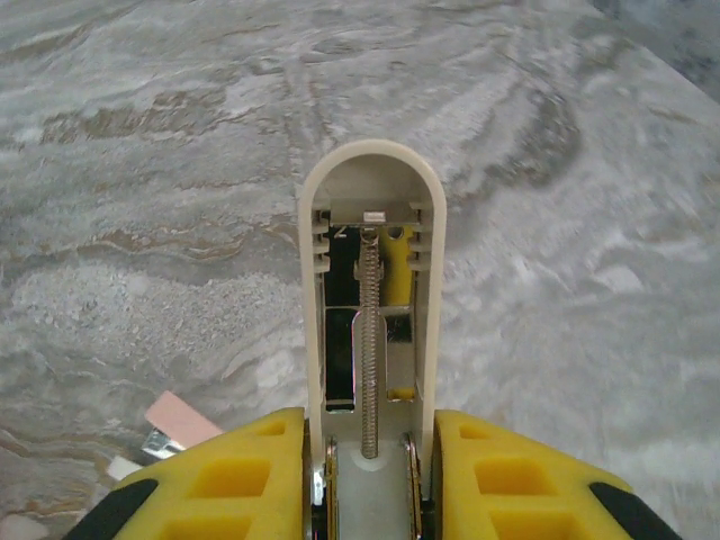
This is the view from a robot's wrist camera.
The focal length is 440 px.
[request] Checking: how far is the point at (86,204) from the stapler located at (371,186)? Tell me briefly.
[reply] My estimate is 26.4 centimetres.
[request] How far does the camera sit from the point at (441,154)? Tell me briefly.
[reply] 32.4 centimetres, roughly.
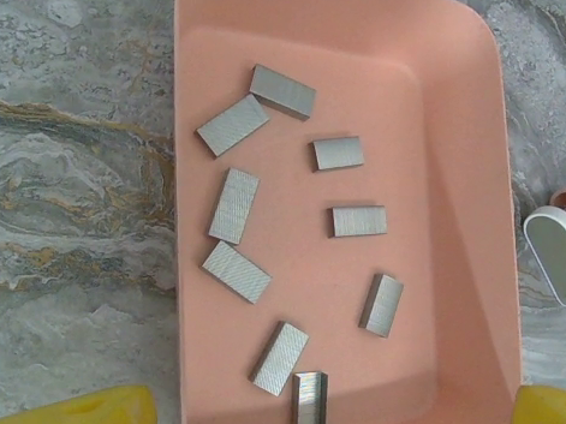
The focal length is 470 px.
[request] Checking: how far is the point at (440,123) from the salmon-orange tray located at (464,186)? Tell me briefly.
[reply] My estimate is 3.3 centimetres.
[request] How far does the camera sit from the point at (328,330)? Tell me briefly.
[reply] 19.2 centimetres, roughly.
